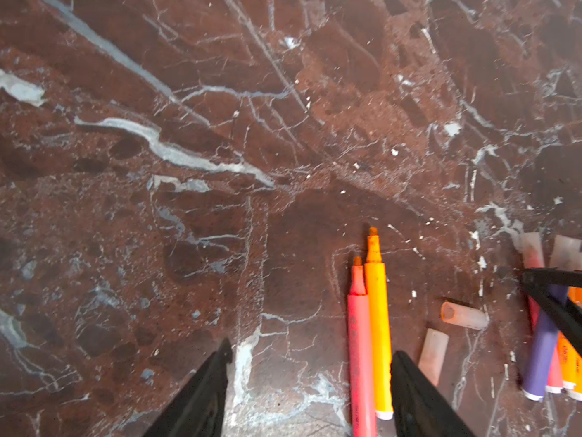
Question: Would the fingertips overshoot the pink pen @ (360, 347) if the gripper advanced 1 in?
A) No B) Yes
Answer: A

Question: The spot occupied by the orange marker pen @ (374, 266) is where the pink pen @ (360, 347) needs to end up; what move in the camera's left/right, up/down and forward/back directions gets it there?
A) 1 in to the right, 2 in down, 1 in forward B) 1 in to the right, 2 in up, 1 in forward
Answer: B

